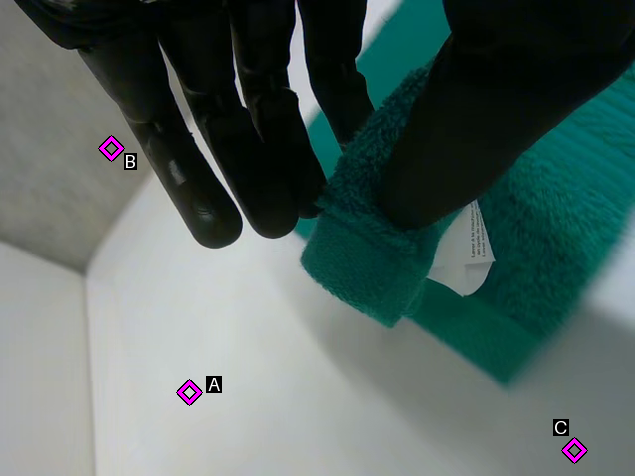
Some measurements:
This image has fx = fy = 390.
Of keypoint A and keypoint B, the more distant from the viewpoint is keypoint B.
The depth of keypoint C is sixteen centimetres.
